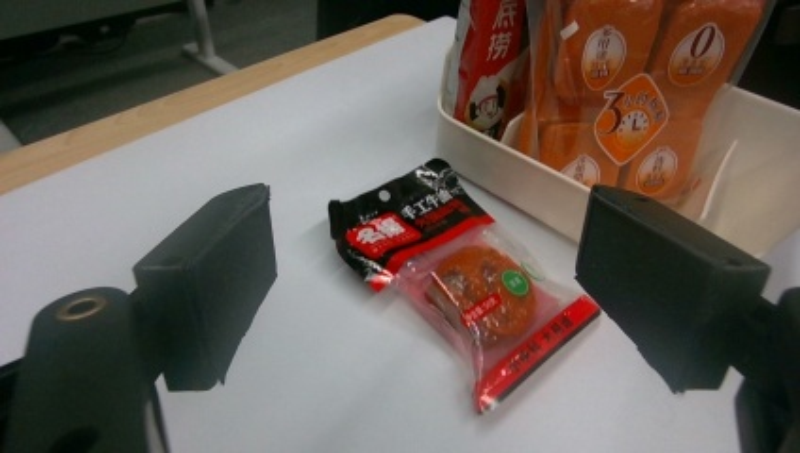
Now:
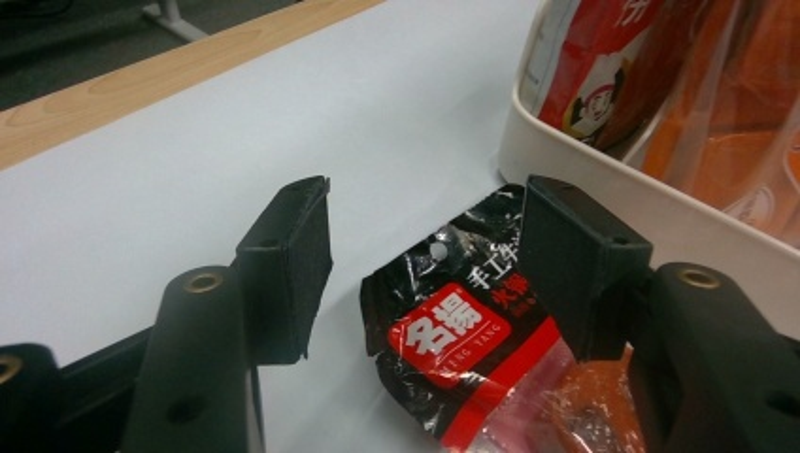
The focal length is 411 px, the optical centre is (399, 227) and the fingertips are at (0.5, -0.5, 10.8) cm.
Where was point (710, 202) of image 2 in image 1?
[553, 166]
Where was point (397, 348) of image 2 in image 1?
[350, 239]
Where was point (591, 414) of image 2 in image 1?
[455, 272]
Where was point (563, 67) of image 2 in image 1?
[460, 84]
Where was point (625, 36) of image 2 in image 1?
[497, 66]
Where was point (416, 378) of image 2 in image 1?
[358, 254]
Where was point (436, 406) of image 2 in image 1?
[369, 268]
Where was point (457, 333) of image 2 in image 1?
[388, 236]
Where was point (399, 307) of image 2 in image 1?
[354, 222]
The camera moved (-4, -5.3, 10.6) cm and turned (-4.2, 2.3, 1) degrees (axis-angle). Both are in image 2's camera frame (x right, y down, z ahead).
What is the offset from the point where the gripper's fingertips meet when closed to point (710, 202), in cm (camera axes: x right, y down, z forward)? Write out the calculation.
In image 1: (553, 166)
Lens distortion: small
Without the rotation = (553, 166) rotated by (4.2, -2.3, -1) degrees = (535, 133)
Disparity in x = 535 - 710 = -175 px
Pixels from centre = 535 - 399 = 136 px
Depth = (focal length × move right - pixels from centre × move ahead) / disparity = (411 × (-4) - 136 × 10.6) / (-175) = (-1644 - 1441.6) / (-175) = -3085.6 / (-175) = 17.6 cm
Right of the camera ≈ 13.5 cm
Down from the camera ≈ -1.0 cm
From the fingertips = (right, down, depth) - fingertips = (13.5, -1.0, 17.6) - (0.5, -0.5, 10.8) = (13.0, -0.5, 6.8) cm
Between the fingers? no
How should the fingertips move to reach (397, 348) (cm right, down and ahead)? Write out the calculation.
In image 1: (350, 239)
Lens distortion: small
Without the rotation = (350, 239) rotated by (4.2, -2.3, -1) degrees = (333, 210)
Disparity in y = 210 - 348 = -138 px
Pixels from centre = 210 - 227 = -17 px
Depth = (focal length × move down - pixels from centre × move ahead) / disparity = (411 × (-5.3) - (-17) × 10.6) / (-138) = (-2178.3 - (-180.2)) / (-138) = -1998.1 / (-138) = 14.5 cm
Right of the camera = (x - centre x) × depth / focal length = (397 - 399) × 14.5 / 411 = -0.1 cm
Down from the camera = (y - centre y) × depth / focal length = (348 - 227) × 14.5 / 411 = 4.3 cm
From the fingertips = (right, down, depth) - fingertips = (-0.1, 4.3, 14.5) - (0.5, -0.5, 10.8) = (-0.6, 4.8, 3.7) cm
Between the fingers? no
